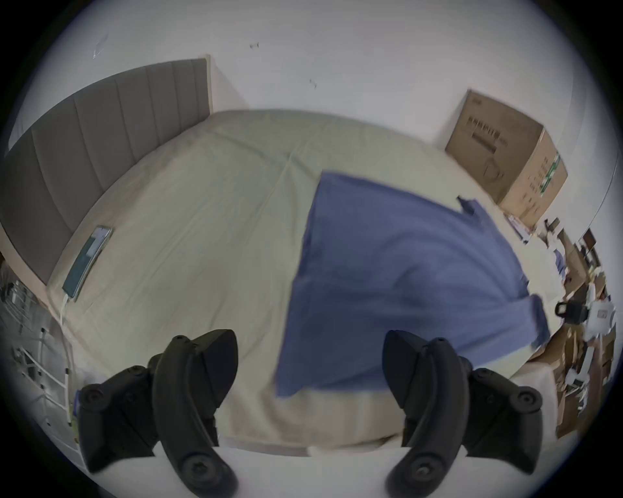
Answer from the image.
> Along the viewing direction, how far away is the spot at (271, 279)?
Approximately 21.6 cm.
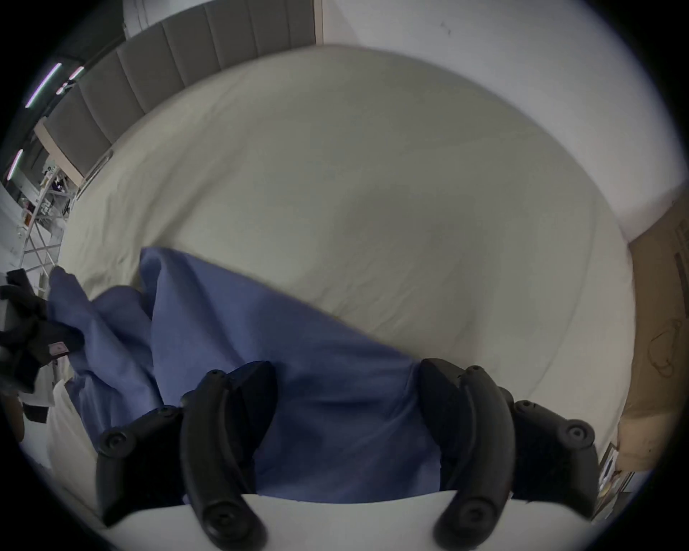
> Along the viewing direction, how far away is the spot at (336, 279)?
Approximately 11.0 cm.
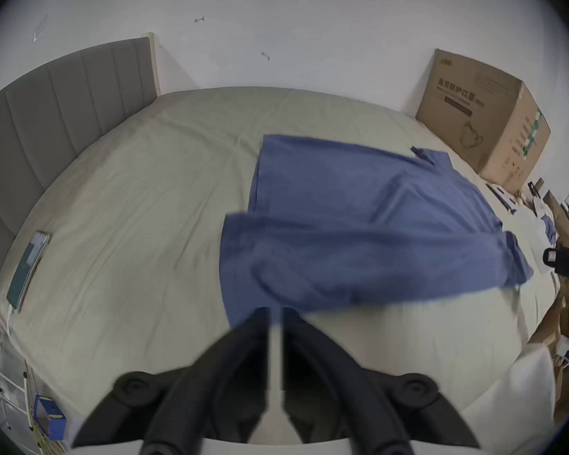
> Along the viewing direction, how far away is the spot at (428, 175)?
Approximately 37.8 cm.
